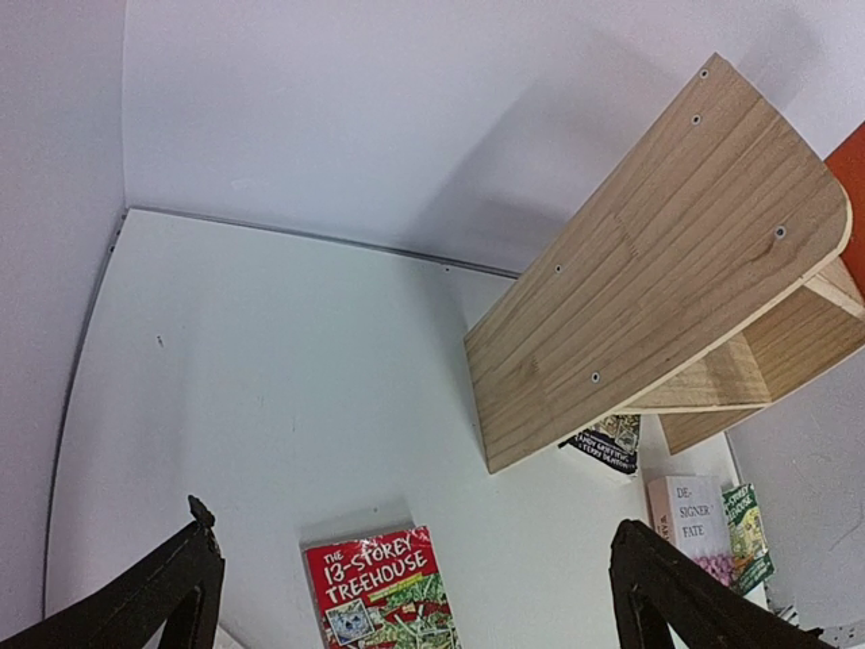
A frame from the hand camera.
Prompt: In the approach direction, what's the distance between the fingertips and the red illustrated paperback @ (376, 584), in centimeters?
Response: About 19.0 centimeters

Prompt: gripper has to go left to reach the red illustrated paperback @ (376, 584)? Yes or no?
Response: Yes

